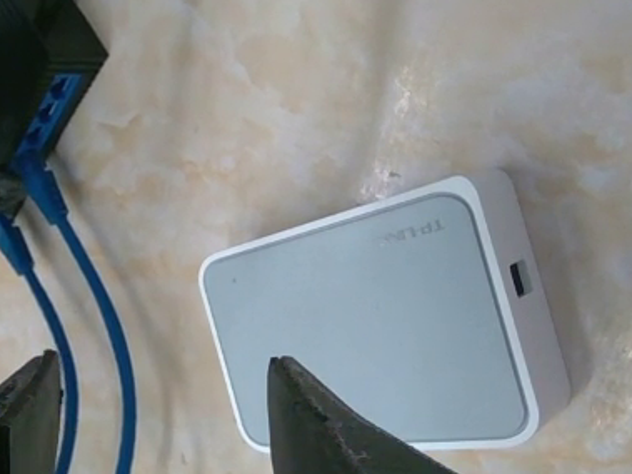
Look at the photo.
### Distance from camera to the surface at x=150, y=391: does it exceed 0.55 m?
no

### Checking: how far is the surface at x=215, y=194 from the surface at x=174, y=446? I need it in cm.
11.5 cm

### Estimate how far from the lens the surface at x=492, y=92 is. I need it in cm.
20.2 cm

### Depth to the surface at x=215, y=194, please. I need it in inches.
10.4 in

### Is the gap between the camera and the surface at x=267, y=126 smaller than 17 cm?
no

